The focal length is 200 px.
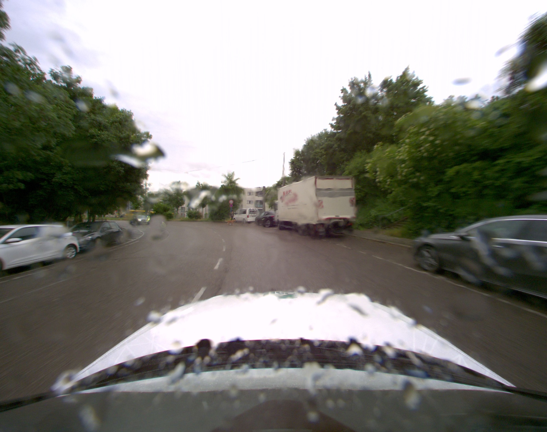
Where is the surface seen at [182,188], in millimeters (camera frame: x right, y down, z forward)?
(-19392, -5407, 41799)

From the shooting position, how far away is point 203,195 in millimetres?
37477

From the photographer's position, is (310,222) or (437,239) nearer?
(437,239)

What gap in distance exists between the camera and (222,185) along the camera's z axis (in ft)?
102

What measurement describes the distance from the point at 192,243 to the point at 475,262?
37.3ft

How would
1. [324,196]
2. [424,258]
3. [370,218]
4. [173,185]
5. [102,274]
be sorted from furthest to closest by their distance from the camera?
[173,185]
[370,218]
[324,196]
[102,274]
[424,258]

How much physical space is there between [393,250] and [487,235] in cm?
383

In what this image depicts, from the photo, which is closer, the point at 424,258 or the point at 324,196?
the point at 424,258

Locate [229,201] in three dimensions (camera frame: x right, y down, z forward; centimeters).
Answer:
(-696, -187, 3009)

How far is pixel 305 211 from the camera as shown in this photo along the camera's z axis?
1201 centimetres

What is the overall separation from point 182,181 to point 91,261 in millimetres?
37010

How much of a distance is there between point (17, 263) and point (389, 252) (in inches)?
470

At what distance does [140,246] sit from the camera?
11326 mm

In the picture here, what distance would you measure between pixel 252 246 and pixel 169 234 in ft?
38.9

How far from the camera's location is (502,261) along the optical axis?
138 inches

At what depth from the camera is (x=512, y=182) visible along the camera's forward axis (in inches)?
256

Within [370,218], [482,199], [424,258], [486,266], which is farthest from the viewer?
[370,218]

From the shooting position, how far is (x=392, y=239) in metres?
9.73

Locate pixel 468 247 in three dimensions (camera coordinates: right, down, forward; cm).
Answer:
(380, 63, 407)

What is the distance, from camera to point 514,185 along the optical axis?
628 centimetres

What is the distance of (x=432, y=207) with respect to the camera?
29.1ft

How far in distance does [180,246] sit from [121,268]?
4406 millimetres
